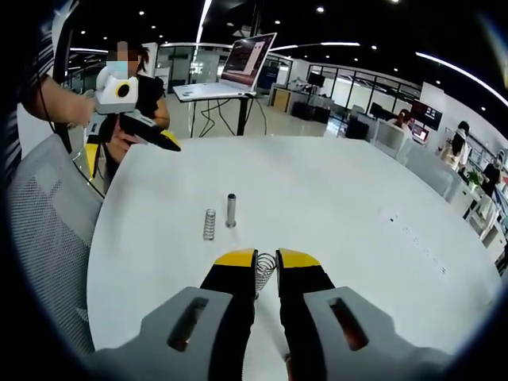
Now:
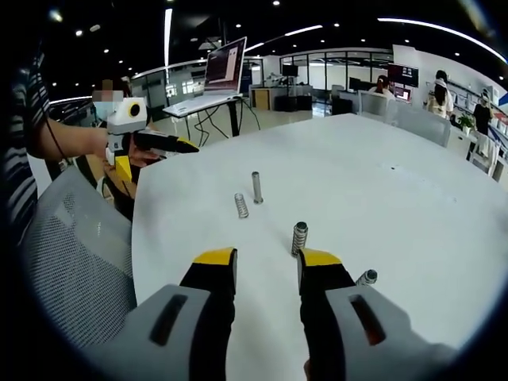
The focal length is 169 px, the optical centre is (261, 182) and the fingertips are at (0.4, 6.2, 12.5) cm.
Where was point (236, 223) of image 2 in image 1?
[200, 244]
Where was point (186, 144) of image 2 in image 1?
[168, 139]
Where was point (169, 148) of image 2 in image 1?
[151, 140]
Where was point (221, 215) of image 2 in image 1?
[186, 230]
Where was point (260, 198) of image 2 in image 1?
[233, 221]
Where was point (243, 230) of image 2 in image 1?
[206, 253]
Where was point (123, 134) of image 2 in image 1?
[107, 114]
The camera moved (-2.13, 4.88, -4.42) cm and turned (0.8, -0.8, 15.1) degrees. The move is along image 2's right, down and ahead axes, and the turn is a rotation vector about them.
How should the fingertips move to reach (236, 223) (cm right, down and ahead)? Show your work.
Match in image 1: (200, 244)
Lens distortion: too large to triangulate
Depth by eye ≈ 26.5 cm
Right of the camera ≈ -3.9 cm
Down from the camera ≈ 6.7 cm
Offset = (right, down, depth) − fingertips = (-3.9, 6.7, 26.5) − (0.4, 6.2, 12.5) = (-4.3, 0.5, 14.0) cm
Would the fingertips close on that exact spot? no
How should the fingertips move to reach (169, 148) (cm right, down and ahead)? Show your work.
Match in image 1: (151, 140)
Lens distortion: too large to triangulate
Depth by eye ≈ 25.7 cm
Right of the camera ≈ -15.8 cm
Down from the camera ≈ -5.8 cm
Offset = (right, down, depth) − fingertips = (-15.8, -5.8, 25.7) − (0.4, 6.2, 12.5) = (-16.2, -12.0, 13.2) cm
Would the fingertips close on that exact spot? no
